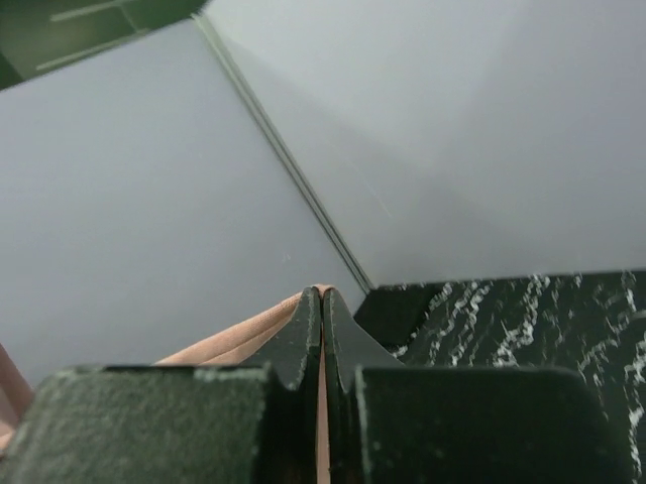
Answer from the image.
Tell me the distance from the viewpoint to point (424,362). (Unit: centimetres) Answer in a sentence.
It's 88.8 cm away.
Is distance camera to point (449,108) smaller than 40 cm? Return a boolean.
False
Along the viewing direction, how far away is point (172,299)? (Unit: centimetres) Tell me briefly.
92.2 cm or so.
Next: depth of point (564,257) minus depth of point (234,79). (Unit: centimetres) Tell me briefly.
Looks like -21.6 cm.
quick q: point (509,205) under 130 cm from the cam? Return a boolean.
True
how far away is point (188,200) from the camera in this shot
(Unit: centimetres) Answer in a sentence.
Point (188,200) sits about 97.4 cm away.
